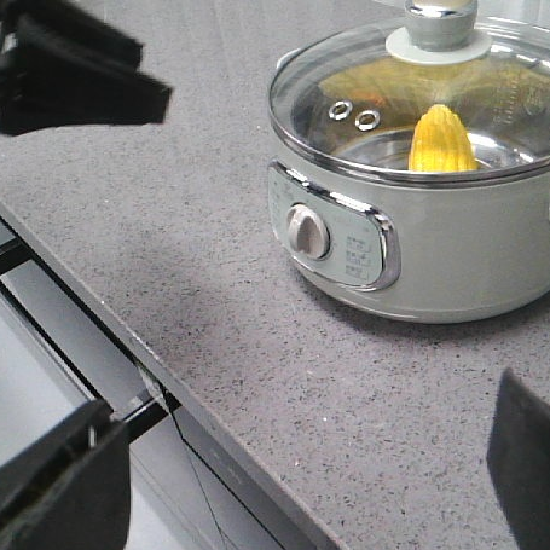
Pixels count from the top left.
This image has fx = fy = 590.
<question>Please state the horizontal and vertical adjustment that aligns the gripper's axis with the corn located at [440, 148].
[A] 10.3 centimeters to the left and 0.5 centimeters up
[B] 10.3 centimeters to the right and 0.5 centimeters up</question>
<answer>[B] 10.3 centimeters to the right and 0.5 centimeters up</answer>
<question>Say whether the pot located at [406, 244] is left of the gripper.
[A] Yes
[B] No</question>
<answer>[B] No</answer>
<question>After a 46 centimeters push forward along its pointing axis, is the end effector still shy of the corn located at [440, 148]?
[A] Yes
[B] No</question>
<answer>[B] No</answer>
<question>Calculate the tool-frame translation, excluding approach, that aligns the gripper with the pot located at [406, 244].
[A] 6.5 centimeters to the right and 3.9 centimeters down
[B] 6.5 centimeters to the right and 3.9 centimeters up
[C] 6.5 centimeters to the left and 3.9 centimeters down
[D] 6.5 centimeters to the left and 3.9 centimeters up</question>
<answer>[A] 6.5 centimeters to the right and 3.9 centimeters down</answer>
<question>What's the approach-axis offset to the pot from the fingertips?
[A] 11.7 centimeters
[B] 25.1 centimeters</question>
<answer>[B] 25.1 centimeters</answer>
